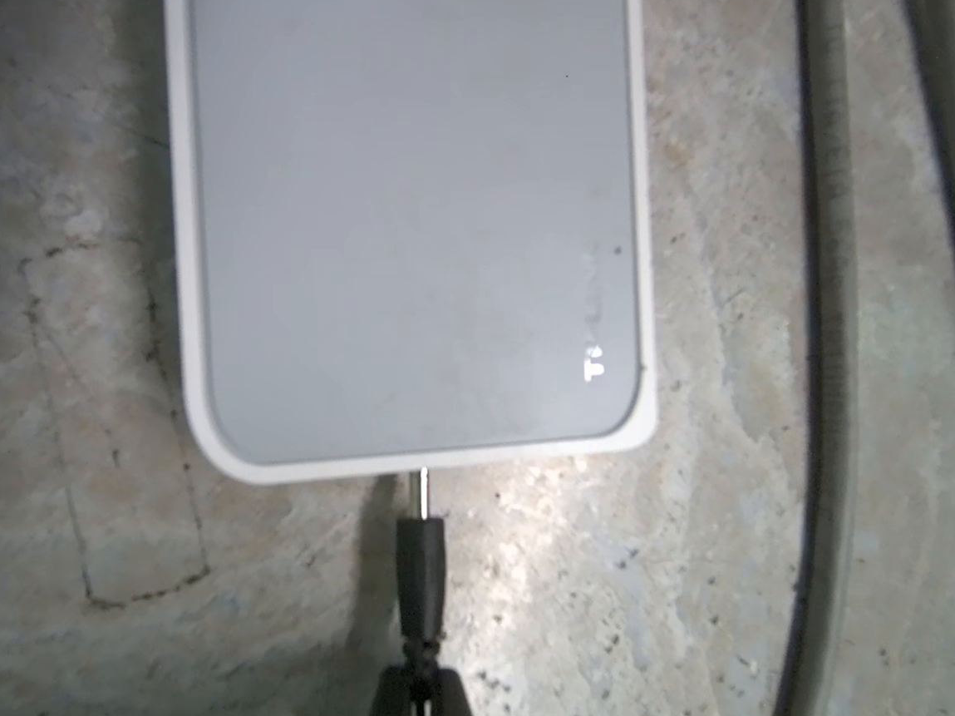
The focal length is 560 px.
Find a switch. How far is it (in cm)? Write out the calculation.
Pixel: (405, 160)
Edge pixels: (172, 173), (646, 154)
Apparent size = √((646 - 172)² + (173 - 154)²) = 474 px
Physical size ≈ 7.5 cm
Depth = focal length · physical size / apparent size = 560 · 7.5 / 474 = 8.9 cm
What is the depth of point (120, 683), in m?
0.091
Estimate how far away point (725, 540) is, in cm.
11.6
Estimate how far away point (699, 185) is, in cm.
11.5
